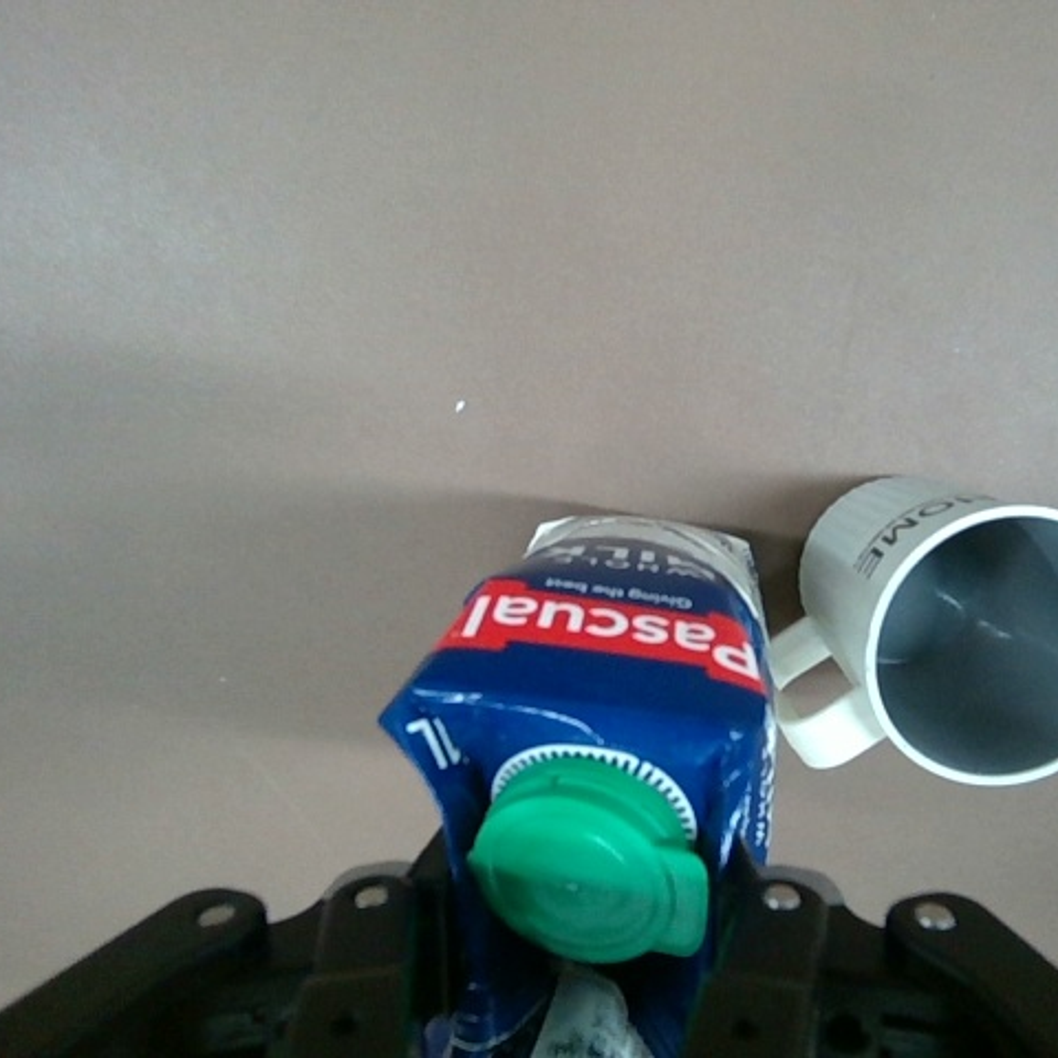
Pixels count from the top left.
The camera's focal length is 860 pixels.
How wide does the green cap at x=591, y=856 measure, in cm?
Somewhere near 3.4 cm.
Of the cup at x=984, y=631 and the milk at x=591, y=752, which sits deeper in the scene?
The cup is further.
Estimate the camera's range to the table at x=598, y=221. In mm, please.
Approximately 299 mm.
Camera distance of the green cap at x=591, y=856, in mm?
Approximately 118 mm.
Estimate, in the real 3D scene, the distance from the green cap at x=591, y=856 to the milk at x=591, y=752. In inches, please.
It comes to 0.6 in.
